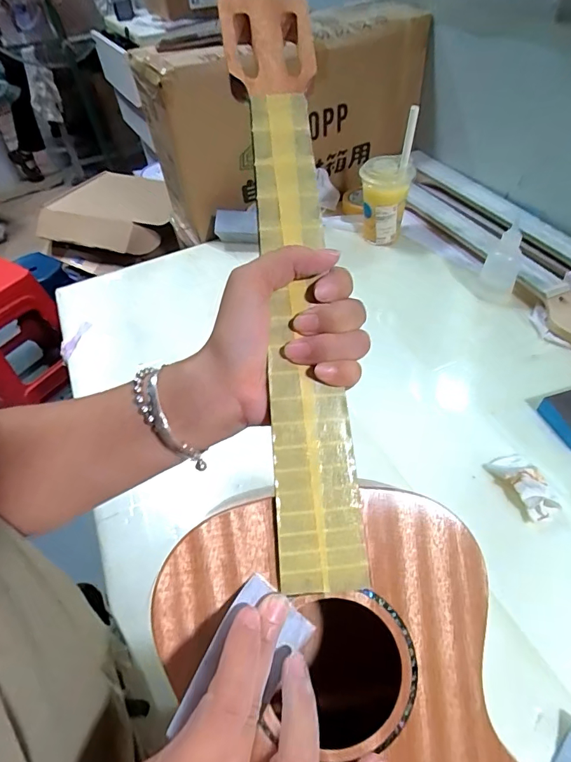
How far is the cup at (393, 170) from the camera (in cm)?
72.7
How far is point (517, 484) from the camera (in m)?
0.428
